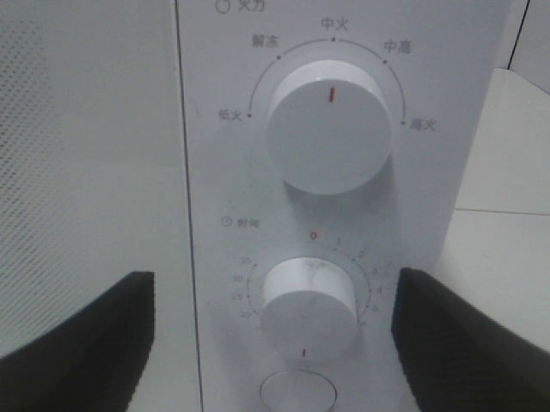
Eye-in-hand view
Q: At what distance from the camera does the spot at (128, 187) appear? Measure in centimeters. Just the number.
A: 15.6
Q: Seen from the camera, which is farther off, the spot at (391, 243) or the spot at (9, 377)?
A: spot at (391, 243)
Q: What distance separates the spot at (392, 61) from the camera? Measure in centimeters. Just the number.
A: 12.8
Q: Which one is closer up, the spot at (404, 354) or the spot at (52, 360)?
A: spot at (52, 360)
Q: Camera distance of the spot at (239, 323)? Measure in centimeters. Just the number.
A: 18.3
